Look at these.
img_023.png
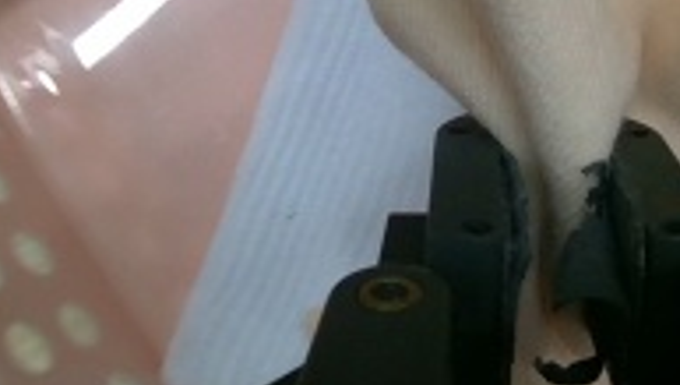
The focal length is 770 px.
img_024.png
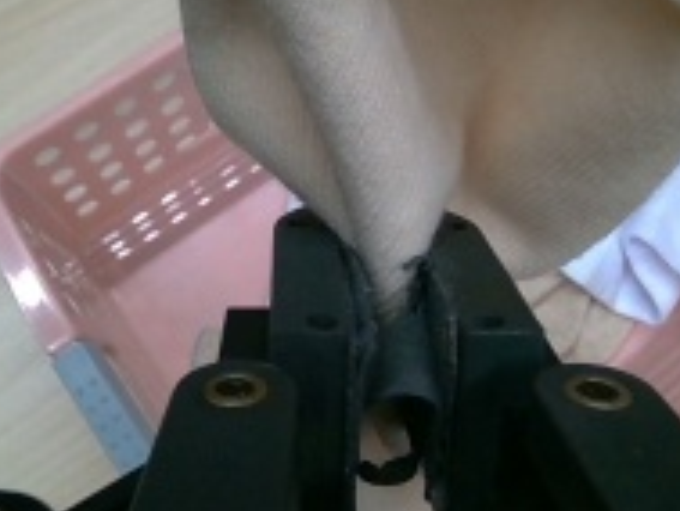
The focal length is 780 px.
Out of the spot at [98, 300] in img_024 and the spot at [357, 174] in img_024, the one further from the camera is the spot at [98, 300] in img_024.
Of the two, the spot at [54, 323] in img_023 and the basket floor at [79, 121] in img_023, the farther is the basket floor at [79, 121] in img_023.
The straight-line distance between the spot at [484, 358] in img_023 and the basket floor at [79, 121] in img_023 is 4.6 inches.
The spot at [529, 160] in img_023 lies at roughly 3.8 inches from the camera.
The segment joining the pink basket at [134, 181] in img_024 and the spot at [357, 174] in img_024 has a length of 8.5 inches.
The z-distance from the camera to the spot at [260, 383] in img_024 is 2.9 inches.
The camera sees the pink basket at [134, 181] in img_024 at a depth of 11.8 inches.
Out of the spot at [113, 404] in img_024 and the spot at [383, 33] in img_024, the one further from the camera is the spot at [113, 404] in img_024.
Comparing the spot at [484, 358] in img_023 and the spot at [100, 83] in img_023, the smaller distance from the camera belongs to the spot at [484, 358] in img_023.
